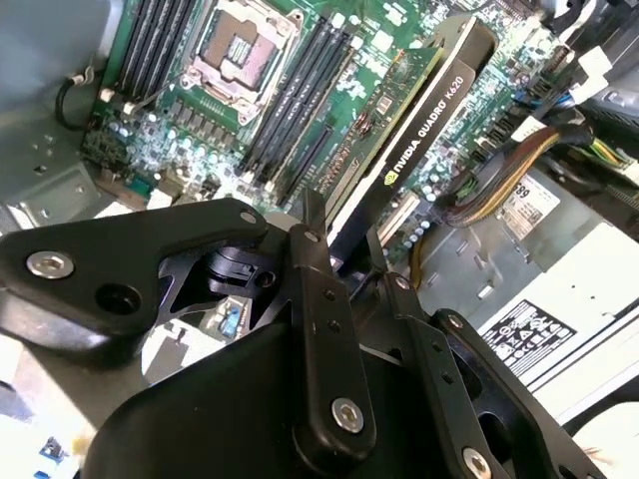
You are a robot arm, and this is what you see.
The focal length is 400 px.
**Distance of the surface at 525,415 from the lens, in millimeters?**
86 mm.

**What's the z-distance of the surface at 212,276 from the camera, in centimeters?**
10.2 cm.

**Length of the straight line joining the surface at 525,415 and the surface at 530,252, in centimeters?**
20.4 cm.

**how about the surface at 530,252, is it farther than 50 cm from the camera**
Nope.

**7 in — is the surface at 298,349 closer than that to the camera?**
Yep.

